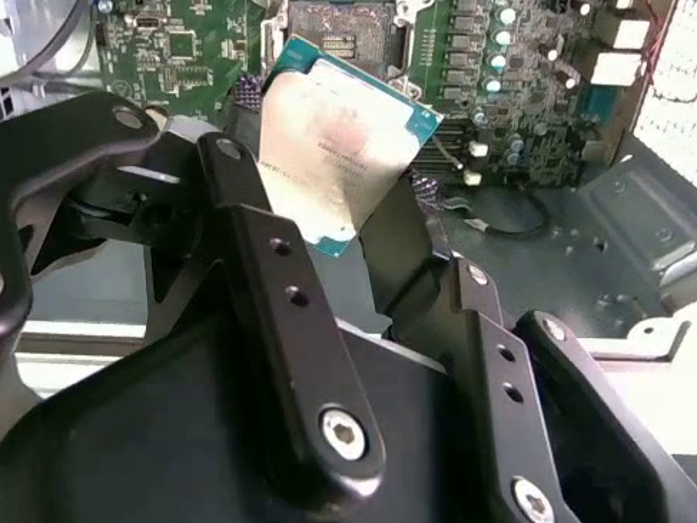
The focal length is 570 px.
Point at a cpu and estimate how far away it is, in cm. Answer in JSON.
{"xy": [337, 152], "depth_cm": 14.6}
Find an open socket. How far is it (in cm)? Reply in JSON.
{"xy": [337, 10], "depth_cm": 31.8}
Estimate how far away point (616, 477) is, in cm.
8.5
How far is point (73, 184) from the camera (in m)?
0.091
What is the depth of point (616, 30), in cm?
29.6
